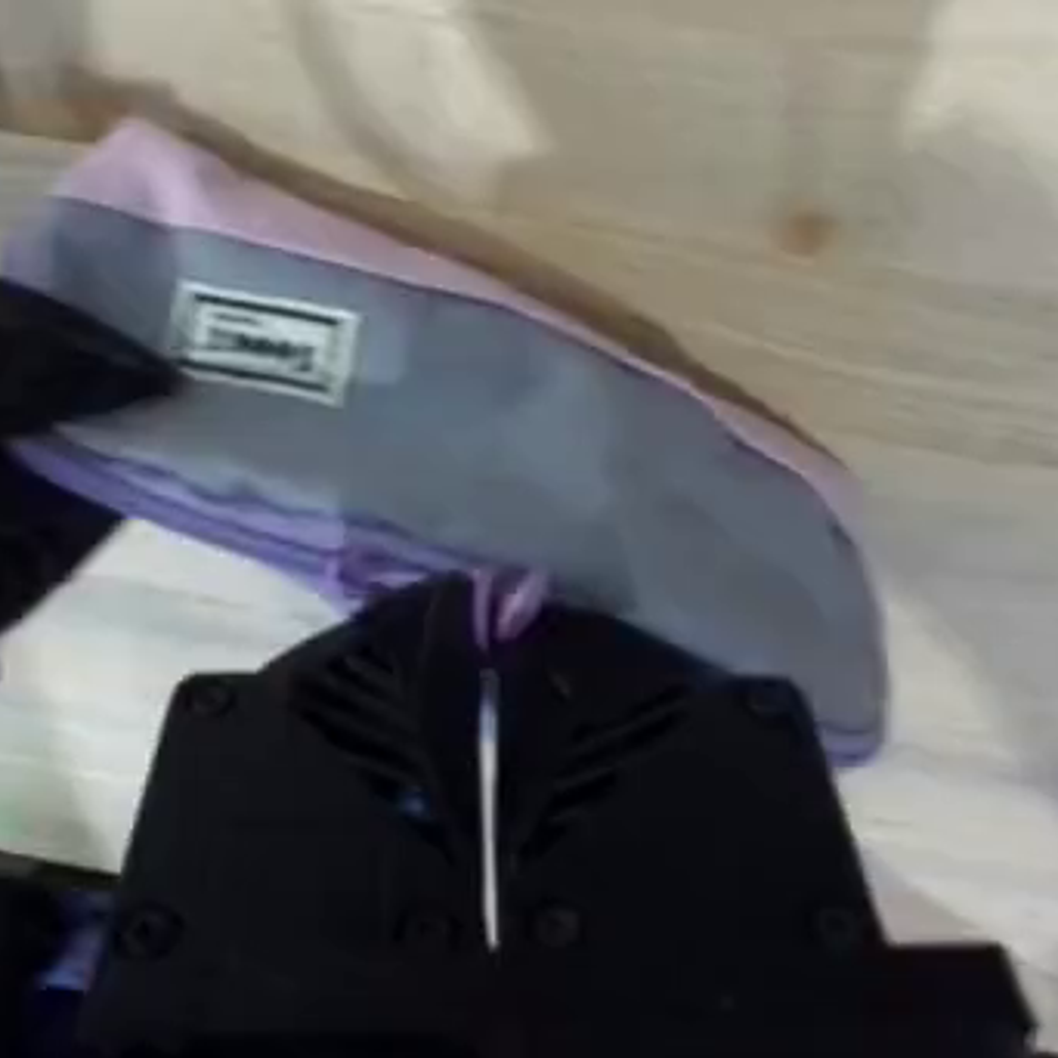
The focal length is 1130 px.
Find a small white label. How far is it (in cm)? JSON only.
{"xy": [258, 341], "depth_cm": 23.9}
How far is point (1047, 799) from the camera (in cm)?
35.3
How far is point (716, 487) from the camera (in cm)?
24.2
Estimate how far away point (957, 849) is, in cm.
37.1
